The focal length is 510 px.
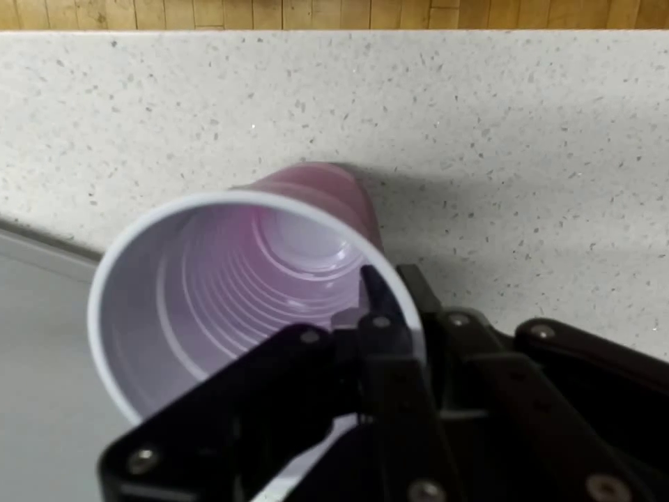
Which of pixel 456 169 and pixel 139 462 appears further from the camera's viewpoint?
pixel 456 169

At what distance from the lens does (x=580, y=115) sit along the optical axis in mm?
243

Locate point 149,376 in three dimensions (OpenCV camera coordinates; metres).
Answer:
(-0.060, 0.041, 0.161)

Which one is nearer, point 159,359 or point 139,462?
point 139,462

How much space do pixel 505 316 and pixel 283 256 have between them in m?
0.13

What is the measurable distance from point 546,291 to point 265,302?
5.99 inches

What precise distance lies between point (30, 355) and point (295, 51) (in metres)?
0.21

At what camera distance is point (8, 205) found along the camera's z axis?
242 mm

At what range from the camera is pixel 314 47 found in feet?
0.73

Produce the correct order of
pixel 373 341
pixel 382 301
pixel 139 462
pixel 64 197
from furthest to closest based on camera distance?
pixel 64 197
pixel 382 301
pixel 373 341
pixel 139 462

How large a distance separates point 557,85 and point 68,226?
0.796ft

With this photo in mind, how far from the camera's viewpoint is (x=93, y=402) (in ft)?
0.93

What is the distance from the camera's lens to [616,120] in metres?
0.24

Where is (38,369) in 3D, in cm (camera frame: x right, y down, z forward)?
(-16.5, 6.6, 27.4)

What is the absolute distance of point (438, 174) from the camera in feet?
0.82

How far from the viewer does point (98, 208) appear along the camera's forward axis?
245mm

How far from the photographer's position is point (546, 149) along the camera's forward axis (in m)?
0.25

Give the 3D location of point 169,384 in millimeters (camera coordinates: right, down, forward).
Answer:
(-55, 45, 167)

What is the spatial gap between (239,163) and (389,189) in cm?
7.4

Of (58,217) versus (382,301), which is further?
(58,217)

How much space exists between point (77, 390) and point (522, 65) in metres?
0.28

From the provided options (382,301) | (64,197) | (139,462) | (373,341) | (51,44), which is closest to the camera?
(139,462)

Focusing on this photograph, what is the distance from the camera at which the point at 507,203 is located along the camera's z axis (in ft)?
0.84
